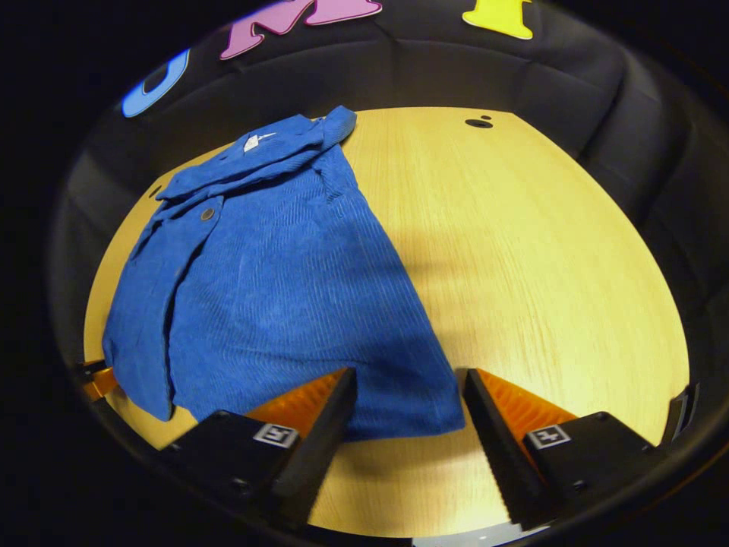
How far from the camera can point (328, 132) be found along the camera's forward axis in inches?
12.05

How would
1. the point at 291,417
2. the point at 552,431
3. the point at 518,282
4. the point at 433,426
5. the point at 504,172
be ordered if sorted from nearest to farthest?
the point at 552,431 → the point at 291,417 → the point at 433,426 → the point at 518,282 → the point at 504,172

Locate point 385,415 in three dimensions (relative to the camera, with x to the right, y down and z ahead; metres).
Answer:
(0.009, 0.096, 0.123)

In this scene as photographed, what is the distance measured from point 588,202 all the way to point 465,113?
357 millimetres

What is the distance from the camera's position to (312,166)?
0.28 meters

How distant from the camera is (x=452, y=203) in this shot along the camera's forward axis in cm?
22.2

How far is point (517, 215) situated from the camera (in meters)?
0.20

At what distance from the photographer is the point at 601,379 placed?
3.92 inches

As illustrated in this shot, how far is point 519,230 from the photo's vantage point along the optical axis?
189mm

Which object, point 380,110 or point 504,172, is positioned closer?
point 504,172

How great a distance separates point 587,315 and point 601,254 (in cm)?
8.9

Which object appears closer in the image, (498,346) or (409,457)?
(409,457)

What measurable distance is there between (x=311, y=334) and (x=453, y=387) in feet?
0.33

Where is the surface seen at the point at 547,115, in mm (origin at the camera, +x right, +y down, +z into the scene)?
(435, -475, 358)

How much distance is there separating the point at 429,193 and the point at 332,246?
12.1cm

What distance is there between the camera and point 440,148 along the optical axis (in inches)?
11.53

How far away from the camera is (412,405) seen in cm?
12.4
